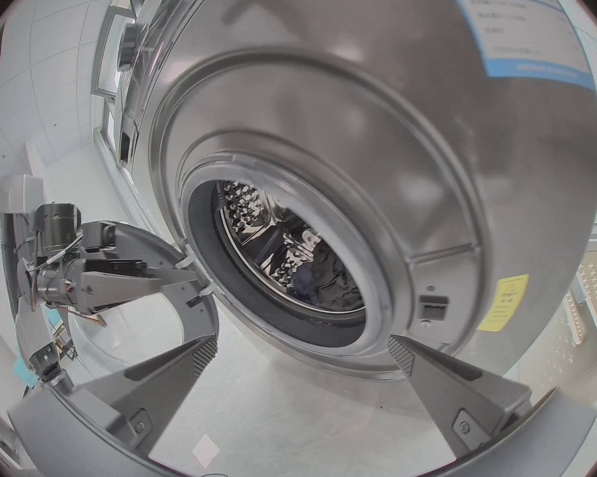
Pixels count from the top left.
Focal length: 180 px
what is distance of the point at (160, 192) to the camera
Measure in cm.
24.9 centimeters
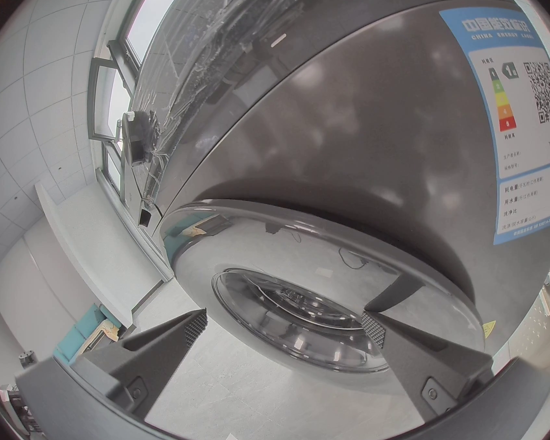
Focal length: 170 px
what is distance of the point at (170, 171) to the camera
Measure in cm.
12.9 centimeters
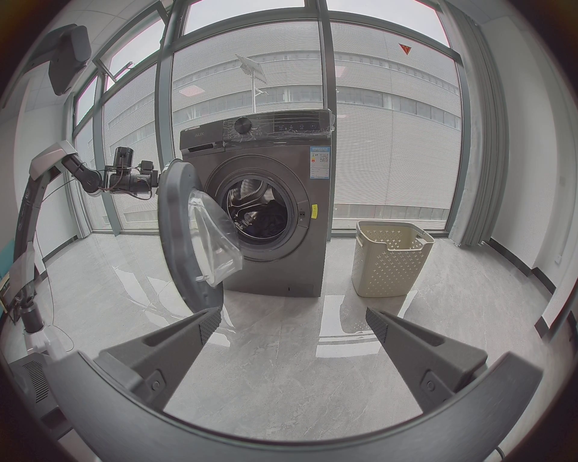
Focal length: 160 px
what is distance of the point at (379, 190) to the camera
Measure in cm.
122.2 centimeters
